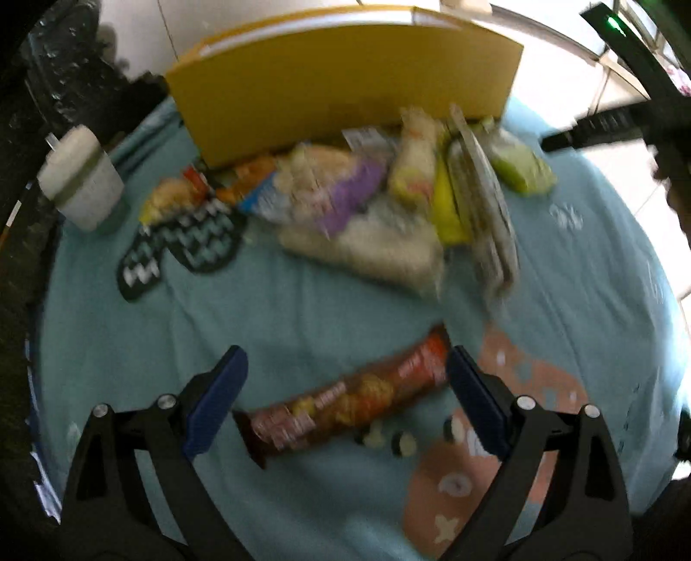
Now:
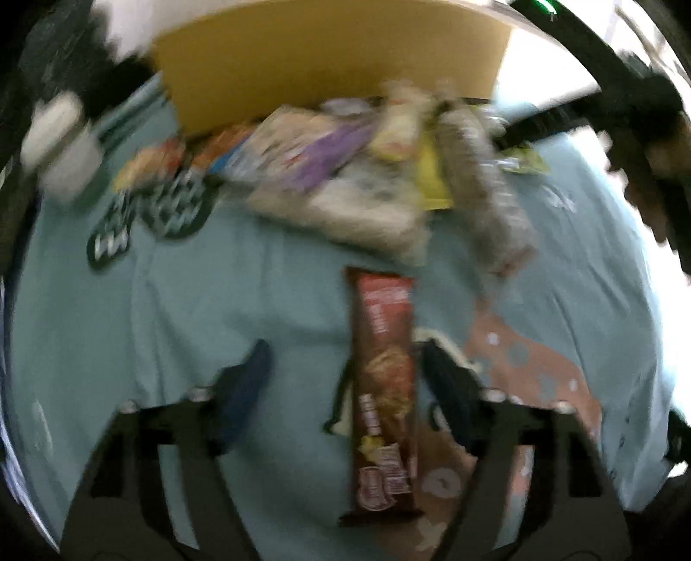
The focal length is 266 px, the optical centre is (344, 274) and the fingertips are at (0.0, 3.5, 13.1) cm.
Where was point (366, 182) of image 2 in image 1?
[387, 222]
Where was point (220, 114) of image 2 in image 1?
[239, 145]
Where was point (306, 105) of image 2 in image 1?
[325, 140]
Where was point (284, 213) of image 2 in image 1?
[312, 250]
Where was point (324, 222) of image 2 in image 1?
[350, 260]
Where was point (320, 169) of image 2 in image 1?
[344, 210]
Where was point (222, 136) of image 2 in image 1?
[245, 173]
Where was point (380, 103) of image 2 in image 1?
[394, 135]
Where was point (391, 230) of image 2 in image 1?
[412, 267]
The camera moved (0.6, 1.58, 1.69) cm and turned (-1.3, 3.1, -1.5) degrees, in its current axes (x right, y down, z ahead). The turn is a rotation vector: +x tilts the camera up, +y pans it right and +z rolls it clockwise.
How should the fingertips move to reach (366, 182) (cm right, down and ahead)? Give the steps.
Match in image 1: (387, 222)
Lens distortion: too large to triangulate
Estimated depth ≈ 13.3 cm
Right of the camera ≈ 1.1 cm
Down from the camera ≈ -4.8 cm
From the fingertips = (right, down, depth) - fingertips = (1.1, -4.8, 13.3) - (0.0, 3.5, 13.1) = (1.1, -8.3, 0.2) cm
Would closing now pinch that exact spot? no
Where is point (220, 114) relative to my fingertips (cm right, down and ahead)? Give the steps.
Match in image 1: (239, 145)
Lens distortion: too large to triangulate
Estimated depth ≈ 17.5 cm
Right of the camera ≈ -10.4 cm
Down from the camera ≈ -13.4 cm
From the fingertips = (right, down, depth) - fingertips = (-10.4, -13.4, 17.5) - (0.0, 3.5, 13.1) = (-10.4, -16.9, 4.4) cm
Would closing now pinch that exact spot? no
